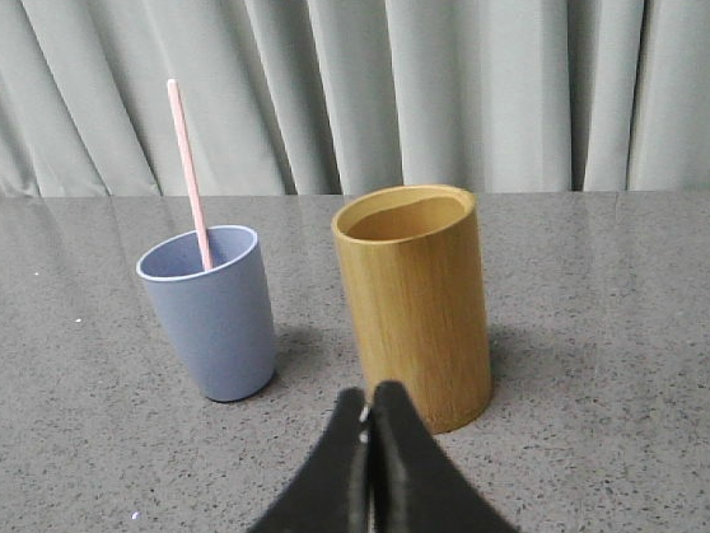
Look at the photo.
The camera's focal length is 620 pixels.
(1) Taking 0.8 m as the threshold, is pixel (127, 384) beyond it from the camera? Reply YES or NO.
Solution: NO
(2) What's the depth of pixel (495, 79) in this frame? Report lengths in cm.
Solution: around 64.6 cm
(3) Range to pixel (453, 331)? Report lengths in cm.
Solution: around 34.2 cm
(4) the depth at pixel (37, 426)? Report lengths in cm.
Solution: around 44.8 cm
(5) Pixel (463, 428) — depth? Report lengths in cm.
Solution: around 37.1 cm
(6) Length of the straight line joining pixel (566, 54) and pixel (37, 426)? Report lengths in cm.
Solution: around 55.9 cm
